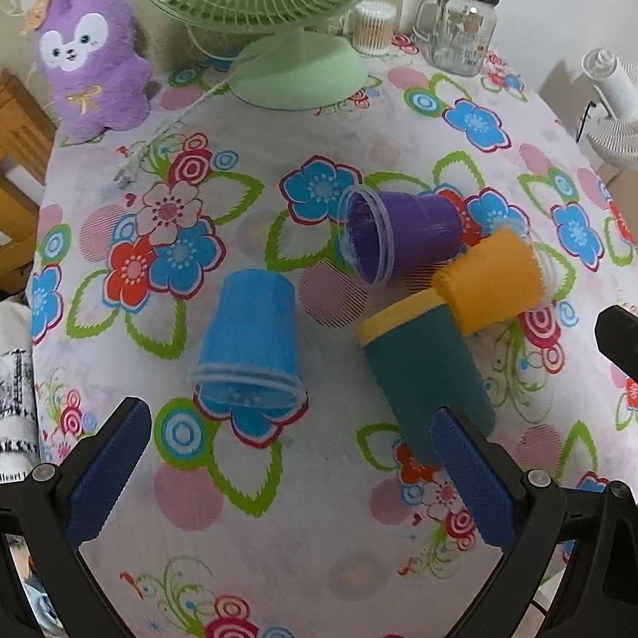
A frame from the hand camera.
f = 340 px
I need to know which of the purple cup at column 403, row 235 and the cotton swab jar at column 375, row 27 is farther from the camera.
The cotton swab jar lies farther out.
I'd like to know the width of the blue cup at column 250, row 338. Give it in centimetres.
I'd say 6.0 centimetres.
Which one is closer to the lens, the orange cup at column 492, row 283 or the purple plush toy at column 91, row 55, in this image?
It looks like the orange cup is nearer.
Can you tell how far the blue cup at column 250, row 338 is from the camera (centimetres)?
Somewhere near 20.4 centimetres.
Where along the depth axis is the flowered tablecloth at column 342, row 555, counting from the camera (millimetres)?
Somewhere near 207 millimetres.
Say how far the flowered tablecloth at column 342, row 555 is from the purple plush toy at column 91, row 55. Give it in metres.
About 0.536 metres, straight-line.
